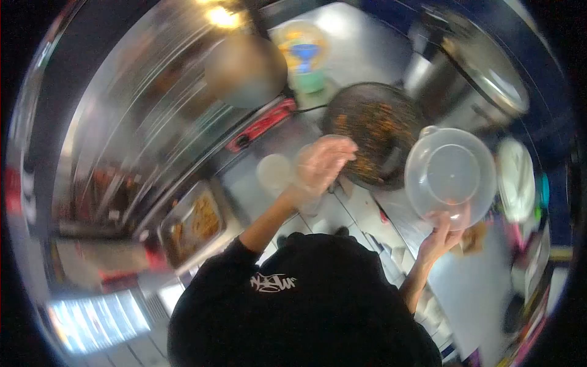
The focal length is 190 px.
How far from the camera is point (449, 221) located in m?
0.239

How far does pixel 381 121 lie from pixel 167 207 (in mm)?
753

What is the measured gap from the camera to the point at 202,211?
594 mm

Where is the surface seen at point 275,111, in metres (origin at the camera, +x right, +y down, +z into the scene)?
(-0.056, -0.210, 0.530)

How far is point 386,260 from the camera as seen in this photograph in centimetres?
113.0

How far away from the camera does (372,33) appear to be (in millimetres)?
636

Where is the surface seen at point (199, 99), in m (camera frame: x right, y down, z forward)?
(-0.310, -0.271, 0.515)

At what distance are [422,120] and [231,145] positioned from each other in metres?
0.596

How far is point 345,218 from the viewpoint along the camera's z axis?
1.280 metres

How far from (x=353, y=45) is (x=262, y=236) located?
0.822 metres

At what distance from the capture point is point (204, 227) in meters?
0.570

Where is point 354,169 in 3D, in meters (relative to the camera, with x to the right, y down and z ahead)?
(0.164, -0.036, 0.494)

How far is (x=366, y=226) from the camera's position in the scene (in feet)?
3.935

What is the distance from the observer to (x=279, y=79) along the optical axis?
0.581 m

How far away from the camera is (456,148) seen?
22.7 cm

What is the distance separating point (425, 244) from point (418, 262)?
38 mm
